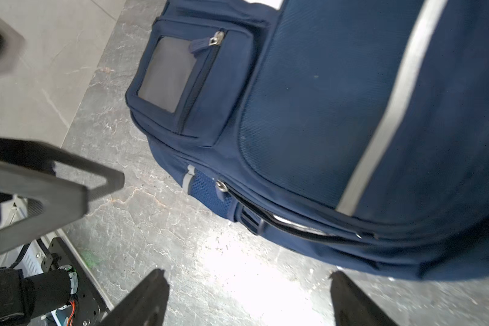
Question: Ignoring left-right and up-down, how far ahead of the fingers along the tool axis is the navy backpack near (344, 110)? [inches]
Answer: 3.4 inches

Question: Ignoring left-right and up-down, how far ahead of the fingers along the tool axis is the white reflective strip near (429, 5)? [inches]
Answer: 4.2 inches

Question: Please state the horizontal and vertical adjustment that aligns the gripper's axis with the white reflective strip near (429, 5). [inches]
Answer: 4.7 inches right, 4.5 inches up

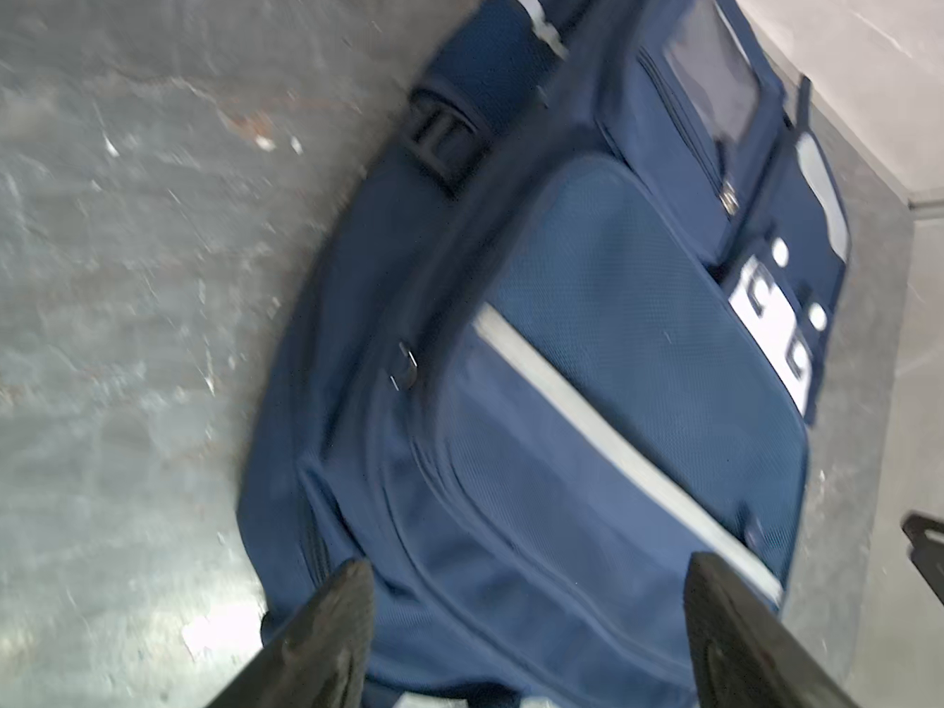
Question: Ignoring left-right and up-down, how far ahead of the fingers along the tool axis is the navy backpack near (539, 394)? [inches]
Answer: 3.6 inches

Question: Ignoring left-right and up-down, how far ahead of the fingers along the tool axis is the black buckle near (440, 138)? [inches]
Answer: 6.8 inches

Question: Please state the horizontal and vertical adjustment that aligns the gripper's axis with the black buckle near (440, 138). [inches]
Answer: 1.6 inches left, 2.4 inches up

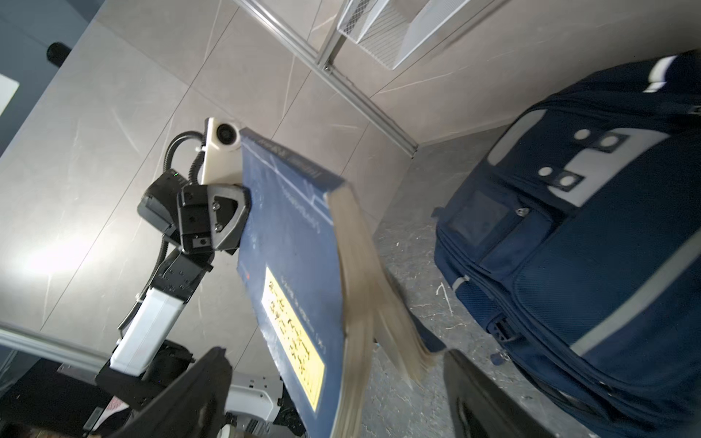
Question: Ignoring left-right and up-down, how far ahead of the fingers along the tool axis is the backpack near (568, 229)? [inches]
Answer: 7.5 inches

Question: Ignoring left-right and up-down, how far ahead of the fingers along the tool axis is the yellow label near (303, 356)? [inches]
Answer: 0.8 inches

